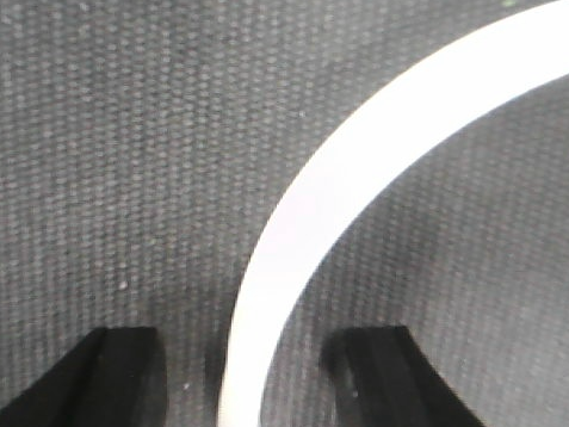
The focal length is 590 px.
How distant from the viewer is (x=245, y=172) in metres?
0.105

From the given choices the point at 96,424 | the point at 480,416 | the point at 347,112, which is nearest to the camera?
the point at 96,424

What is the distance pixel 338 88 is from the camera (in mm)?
101

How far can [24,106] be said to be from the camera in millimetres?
99

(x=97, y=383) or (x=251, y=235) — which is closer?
(x=97, y=383)

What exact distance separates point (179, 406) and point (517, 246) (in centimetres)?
7.3

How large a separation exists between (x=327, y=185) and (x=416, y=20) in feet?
0.101

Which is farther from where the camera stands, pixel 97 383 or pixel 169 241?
pixel 169 241

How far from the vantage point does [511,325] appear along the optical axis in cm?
11.9

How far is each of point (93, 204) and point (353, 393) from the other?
5.6 centimetres

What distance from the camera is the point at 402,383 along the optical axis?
0.092 metres

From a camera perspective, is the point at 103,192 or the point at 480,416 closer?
the point at 103,192

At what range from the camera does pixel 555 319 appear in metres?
0.119

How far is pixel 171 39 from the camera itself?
0.317ft

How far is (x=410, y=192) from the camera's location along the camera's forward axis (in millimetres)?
109

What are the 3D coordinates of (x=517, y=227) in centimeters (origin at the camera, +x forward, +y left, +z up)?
(11.2, -4.3, -0.2)

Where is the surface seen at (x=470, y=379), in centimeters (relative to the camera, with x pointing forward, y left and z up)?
(12.2, -3.7, -3.3)

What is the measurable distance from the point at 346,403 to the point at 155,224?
46 millimetres

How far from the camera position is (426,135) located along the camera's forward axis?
0.308ft

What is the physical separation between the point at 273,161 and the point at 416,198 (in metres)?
0.027

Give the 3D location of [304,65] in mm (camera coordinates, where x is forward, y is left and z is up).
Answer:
(99, -3, 25)

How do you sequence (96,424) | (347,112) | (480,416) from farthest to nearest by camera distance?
(480,416), (347,112), (96,424)

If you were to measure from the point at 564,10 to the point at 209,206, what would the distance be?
0.216 ft
